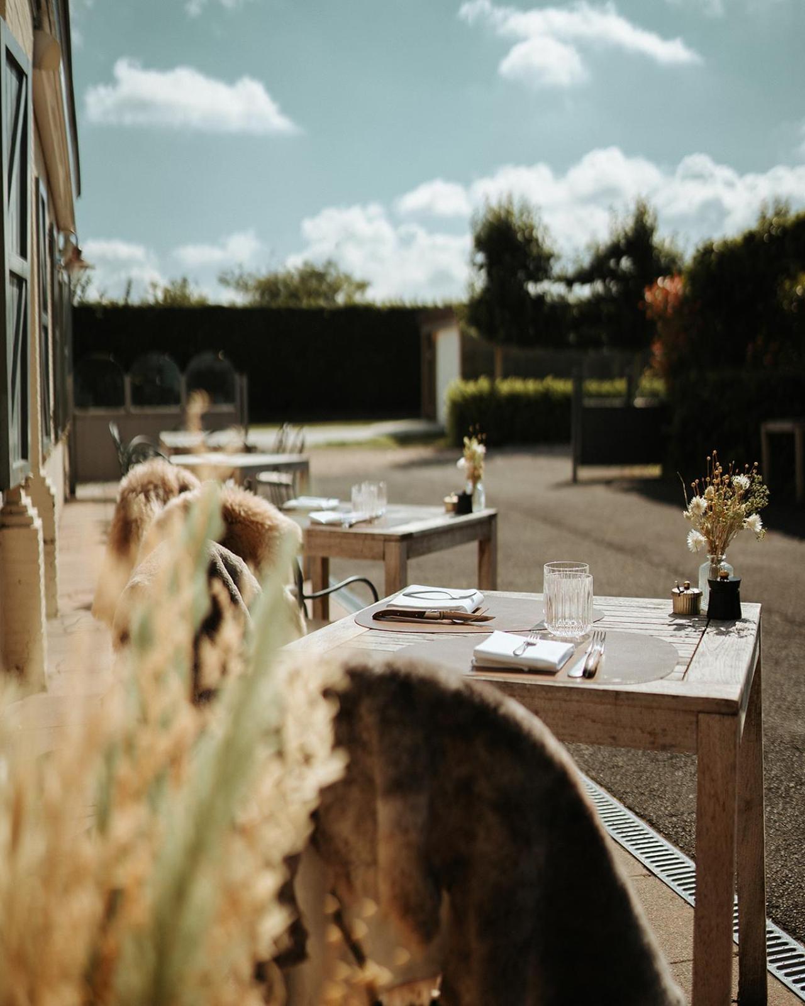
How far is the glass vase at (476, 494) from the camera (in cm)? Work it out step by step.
Endpoints: (470, 480), (476, 512)
Physical size ≈ 16.2 cm
Size in pixels = √((476 - 470)² + (512 - 480)²) = 33 px
Focal length ≈ 1000 px
Depth = focal length · physical size / size in pixels = 1000 · 16.2 / 33 = 490.9 cm
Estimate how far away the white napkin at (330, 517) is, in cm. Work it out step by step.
Endpoints: (308, 517), (347, 517)
Physical size ≈ 17.0 cm
Size in pixels = 347 - 308 = 39 px
Depth = focal length · physical size / size in pixels = 1000 · 17.0 / 39 = 435.9 cm
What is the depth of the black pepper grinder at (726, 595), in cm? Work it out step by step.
Endpoints: (721, 574), (721, 622)
Physical size ≈ 11.6 cm
Size in pixels = 622 - 574 = 48 px
Depth = focal length · physical size / size in pixels = 1000 · 11.6 / 48 = 241.7 cm
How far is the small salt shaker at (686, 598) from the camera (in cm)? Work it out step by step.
Endpoints: (686, 580), (686, 616)
Physical size ≈ 8.9 cm
Size in pixels = 616 - 580 = 36 px
Depth = focal length · physical size / size in pixels = 1000 · 8.9 / 36 = 247.2 cm
